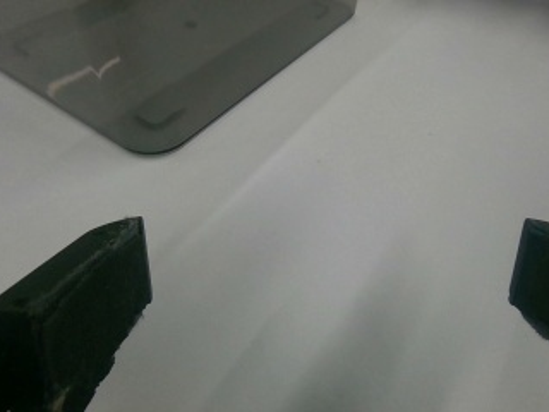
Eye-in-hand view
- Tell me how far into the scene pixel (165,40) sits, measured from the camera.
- 26.1 centimeters
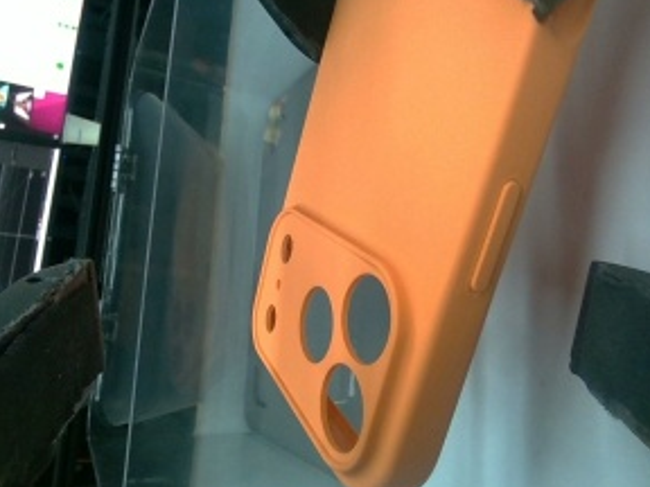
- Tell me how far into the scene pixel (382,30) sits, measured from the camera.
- 9.9 centimeters
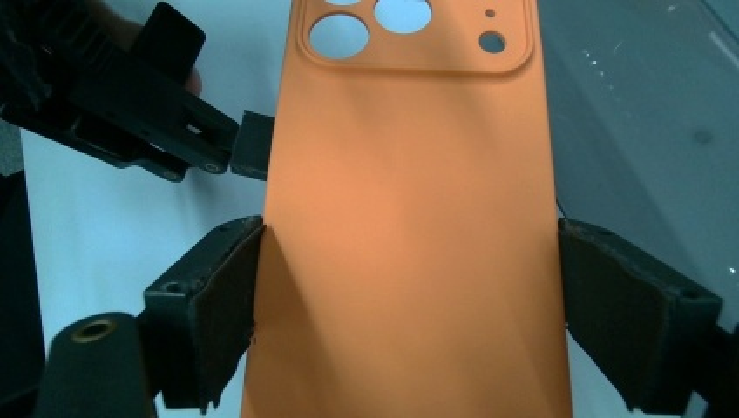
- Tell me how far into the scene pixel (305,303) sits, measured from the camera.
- 8.0 centimeters
